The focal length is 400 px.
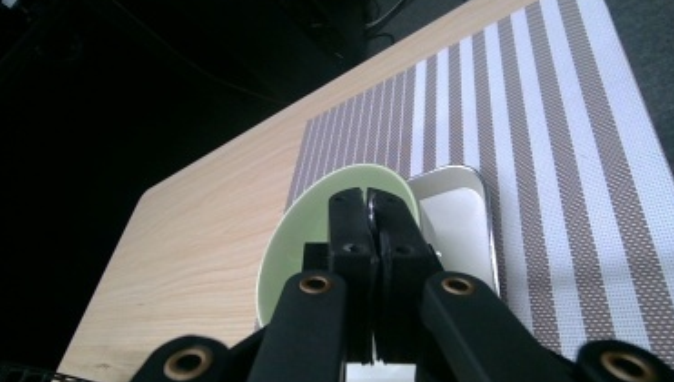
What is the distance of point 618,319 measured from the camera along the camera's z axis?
0.181 metres

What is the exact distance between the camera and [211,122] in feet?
5.420

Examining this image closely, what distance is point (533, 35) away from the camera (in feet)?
0.997

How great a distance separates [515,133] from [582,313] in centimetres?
12.4

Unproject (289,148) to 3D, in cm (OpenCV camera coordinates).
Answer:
(-5.7, -5.1, 47.5)

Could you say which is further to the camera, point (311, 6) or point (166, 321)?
point (311, 6)

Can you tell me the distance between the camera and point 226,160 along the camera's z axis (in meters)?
0.590

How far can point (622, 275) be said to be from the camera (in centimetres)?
18.9

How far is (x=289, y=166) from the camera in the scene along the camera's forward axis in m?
0.453

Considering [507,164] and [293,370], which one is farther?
[507,164]

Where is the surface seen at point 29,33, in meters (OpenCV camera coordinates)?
(-0.955, -0.489, 1.184)

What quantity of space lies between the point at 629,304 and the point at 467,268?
7.9 centimetres

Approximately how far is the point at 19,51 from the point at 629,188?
1527 millimetres

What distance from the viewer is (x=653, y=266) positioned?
0.600 ft

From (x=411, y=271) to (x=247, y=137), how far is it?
53.6 cm

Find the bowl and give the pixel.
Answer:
(302, 237)

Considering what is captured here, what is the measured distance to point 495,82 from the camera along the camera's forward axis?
306 mm

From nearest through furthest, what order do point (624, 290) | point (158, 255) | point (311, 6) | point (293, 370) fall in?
1. point (293, 370)
2. point (624, 290)
3. point (158, 255)
4. point (311, 6)
